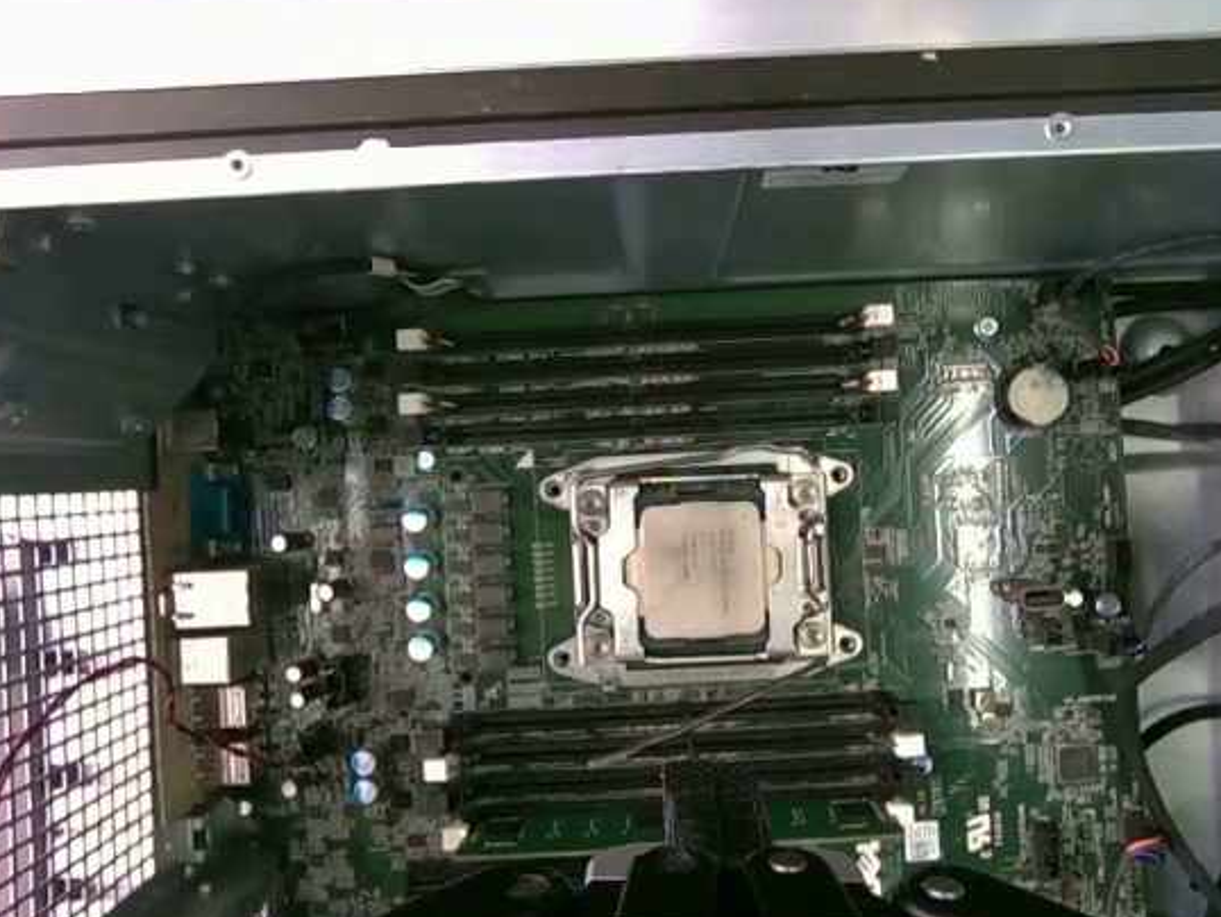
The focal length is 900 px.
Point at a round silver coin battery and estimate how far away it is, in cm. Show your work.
Pixel: (1031, 396)
Edge pixels: (997, 396), (1070, 396)
Size in the image = 1070 - 997 = 73 px
Physical size ≈ 2.4 cm
Distance = focal length * physical size / size in the image = 900 * 2.4 / 73 = 29.6 cm
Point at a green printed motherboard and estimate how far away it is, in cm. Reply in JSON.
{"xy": [958, 577], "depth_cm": 29.8}
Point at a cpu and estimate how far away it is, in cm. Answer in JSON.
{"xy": [702, 577], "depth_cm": 28.9}
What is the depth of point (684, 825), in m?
0.132
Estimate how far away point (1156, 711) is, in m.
0.308
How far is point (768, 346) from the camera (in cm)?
29.7
